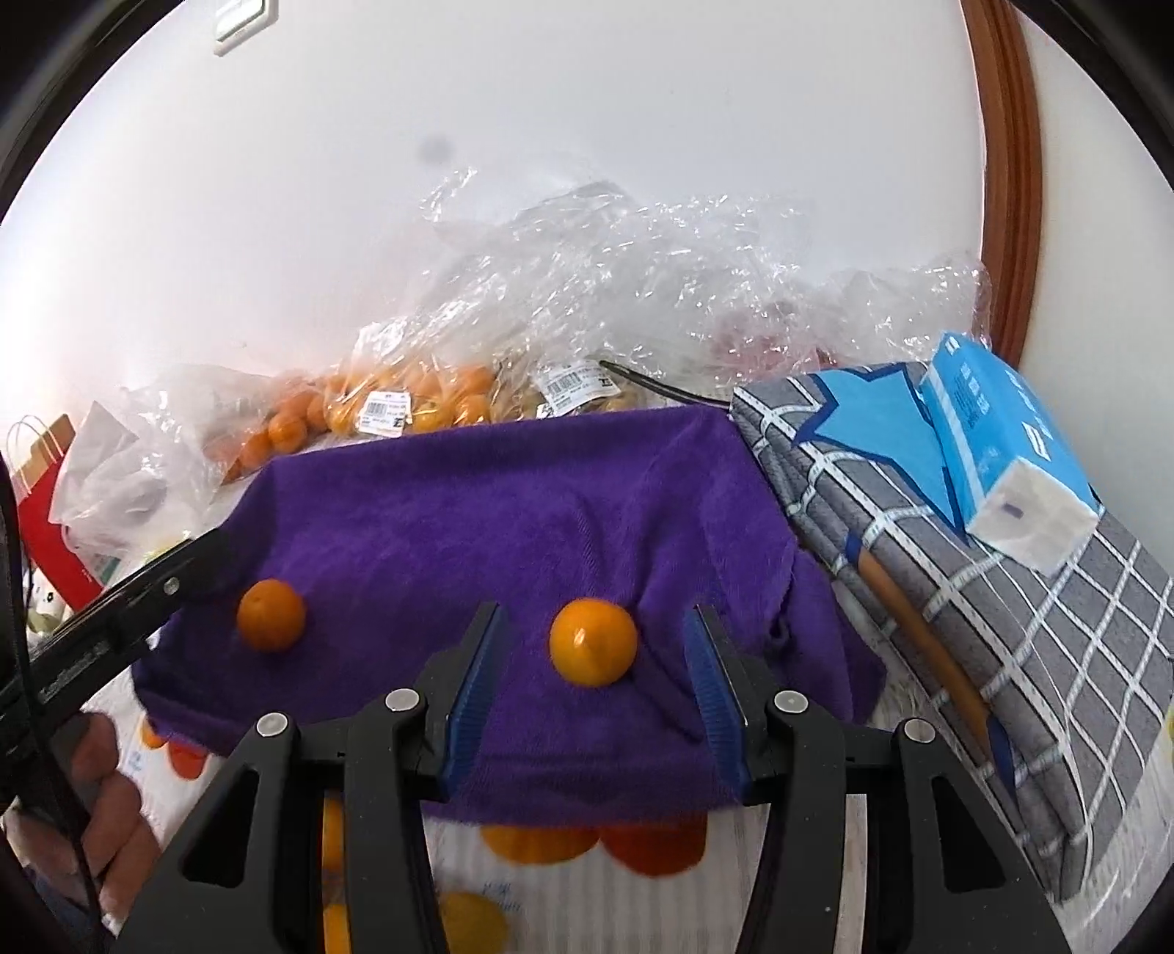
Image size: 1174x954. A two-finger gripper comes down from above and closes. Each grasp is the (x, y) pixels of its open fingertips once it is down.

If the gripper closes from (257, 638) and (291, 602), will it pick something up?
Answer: No

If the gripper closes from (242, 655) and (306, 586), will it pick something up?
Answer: Yes

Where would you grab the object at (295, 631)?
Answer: [[245, 666], [316, 589]]

